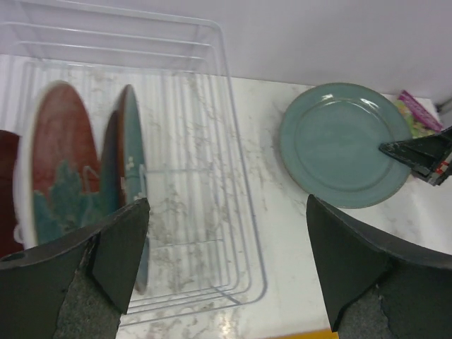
To centre the large grey-green plate near (335, 126), which direction would be counterproductive to pan, left or right?
A. left
B. right
Answer: A
If the large grey-green plate near (335, 126) were slid sideways to the nearer side edge of the photo, which edge would it reach, right or left?
A. left
B. right
Answer: B
